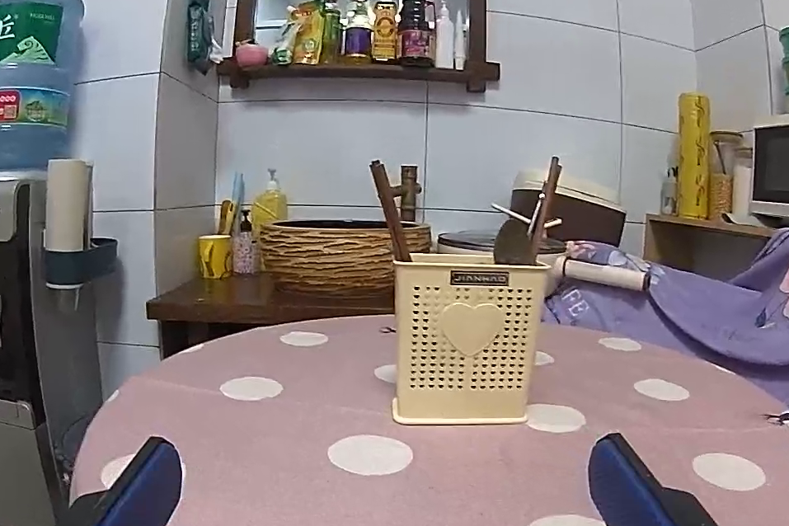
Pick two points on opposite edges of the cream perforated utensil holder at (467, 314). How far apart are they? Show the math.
Actual size ≈ 12.7 cm
Edges: (398, 338), (534, 340)
Size in the image = sqrt((534 - 398)^2 + (340 - 338)^2) = 136 px
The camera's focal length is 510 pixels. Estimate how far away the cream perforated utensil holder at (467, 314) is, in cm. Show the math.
Distance = focal length * actual size / size in the image = 510 * 12.7 / 136 = 47.6 cm
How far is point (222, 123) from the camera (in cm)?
133.6
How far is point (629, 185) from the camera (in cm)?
138.7
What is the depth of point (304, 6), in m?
1.213
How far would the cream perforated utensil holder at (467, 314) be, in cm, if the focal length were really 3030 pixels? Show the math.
Distance = focal length * actual size / size in the image = 3030 * 12.7 / 136 = 282.9 cm
